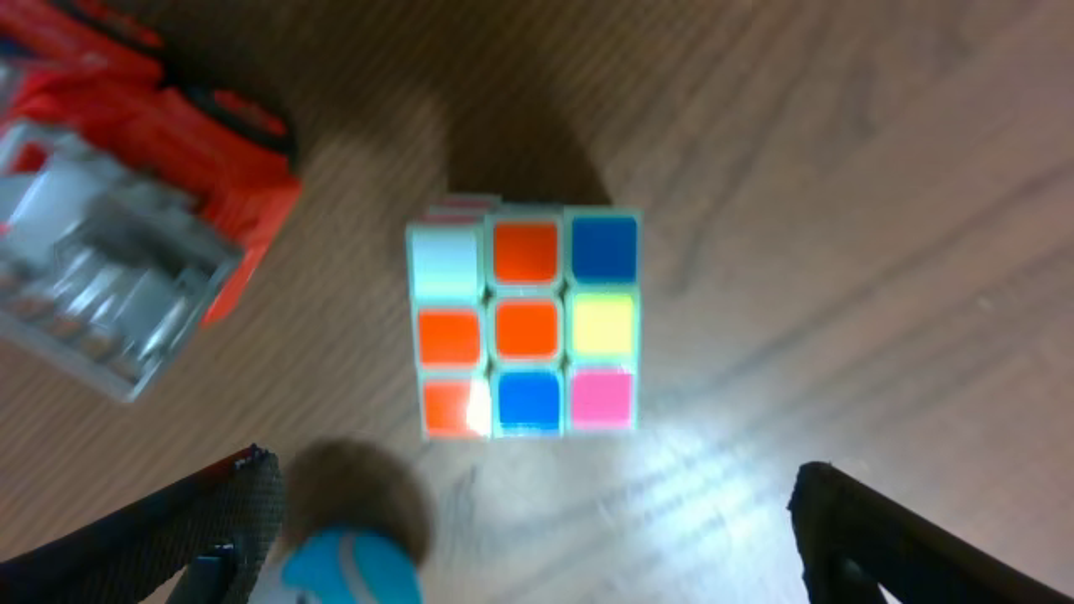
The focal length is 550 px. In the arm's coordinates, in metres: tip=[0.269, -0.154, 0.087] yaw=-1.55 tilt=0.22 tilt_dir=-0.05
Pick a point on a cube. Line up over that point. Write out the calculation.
Cube: pixel (524, 324)
Spot straight below the gripper: (529, 404)
Error right in the image ≈ -0.002 m
Error up in the image ≈ 0.021 m
Image right, in the arm's axes = (cos(yaw), sin(yaw)) = (cos(-1.55), sin(-1.55)) = (0.021, -1.000)
Image up, in the arm's axes = (-sin(yaw), cos(yaw)) = (1.000, 0.021)
Move = error right × image right + error up × image up = -0.002 × (0.021, -1.000) + 0.021 × (1.000, 0.021) = (0.021, 0.002) m
Target = tip + move = (0.269, -0.154) + (0.021, 0.002) = (0.290, -0.152) m
Distance to move = √(0.021² + 0.002²) = 0.021 m
Lined up before moving (within 0.02 m)? 0.021 ≥ 0.02, so no
